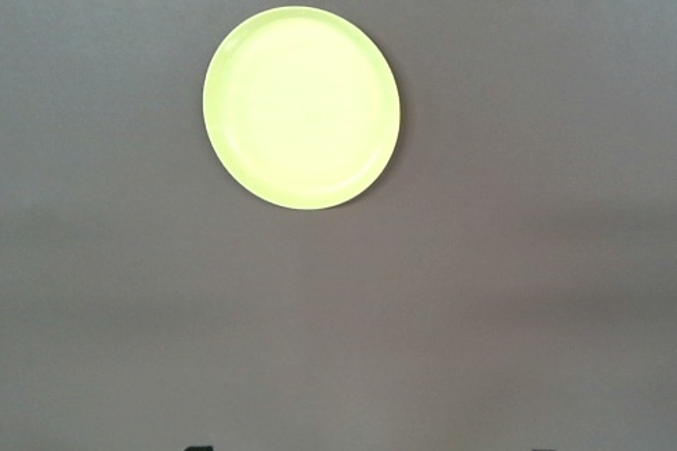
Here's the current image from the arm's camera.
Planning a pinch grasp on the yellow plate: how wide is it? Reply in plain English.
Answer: The yellow plate is approximately 18.6 centimeters in width.
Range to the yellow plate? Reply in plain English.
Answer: The range from the camera to the yellow plate is 51.3 centimeters.
